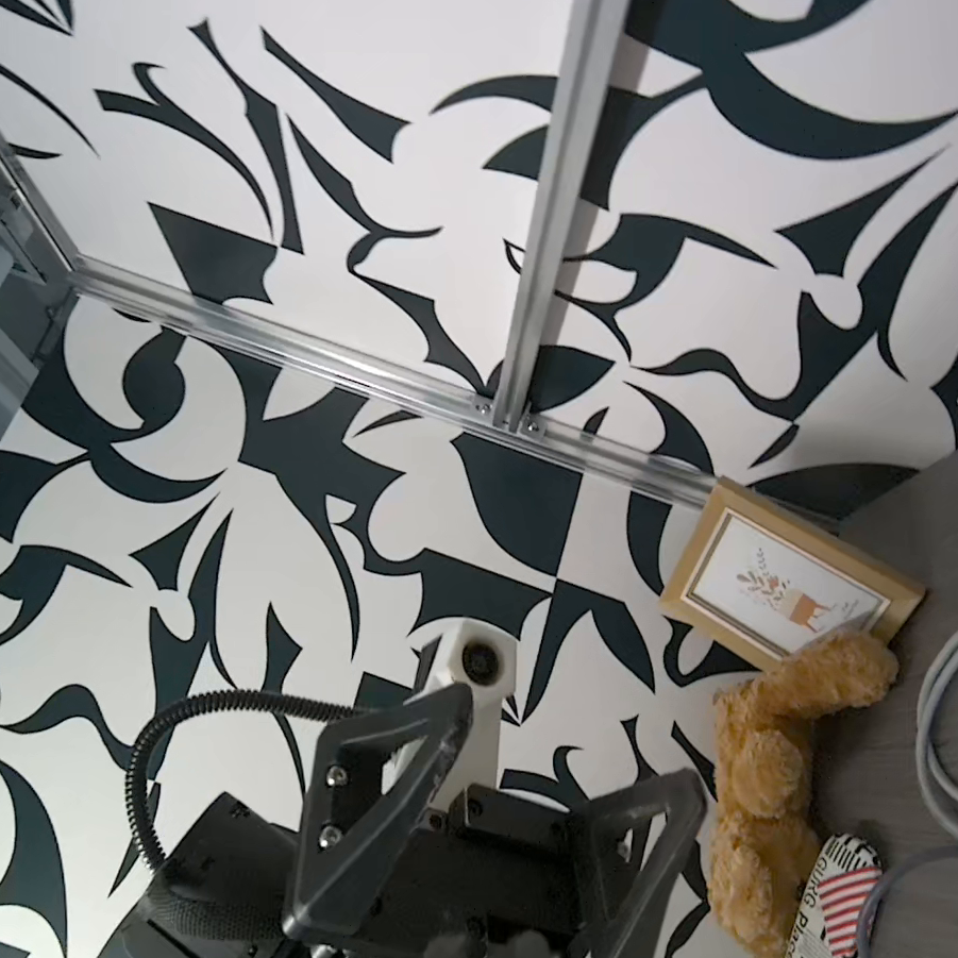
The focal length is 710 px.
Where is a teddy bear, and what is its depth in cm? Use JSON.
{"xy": [839, 673], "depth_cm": 61.1}
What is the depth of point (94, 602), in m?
0.75
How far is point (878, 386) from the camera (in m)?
0.62
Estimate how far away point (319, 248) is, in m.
0.68
